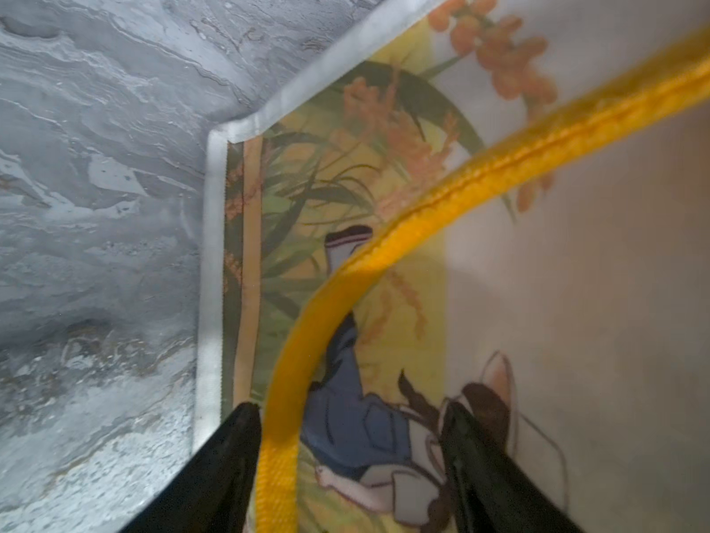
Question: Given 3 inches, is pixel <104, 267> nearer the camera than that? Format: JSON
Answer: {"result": false}

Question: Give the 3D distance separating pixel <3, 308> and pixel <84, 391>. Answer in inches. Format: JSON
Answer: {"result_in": 2}

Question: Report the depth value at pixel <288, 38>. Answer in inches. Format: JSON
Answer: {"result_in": 10}

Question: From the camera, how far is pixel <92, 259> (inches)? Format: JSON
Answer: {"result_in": 7}

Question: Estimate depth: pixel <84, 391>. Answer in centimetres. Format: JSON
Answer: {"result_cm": 16}

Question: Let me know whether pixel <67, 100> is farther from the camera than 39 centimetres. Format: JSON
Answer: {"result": false}

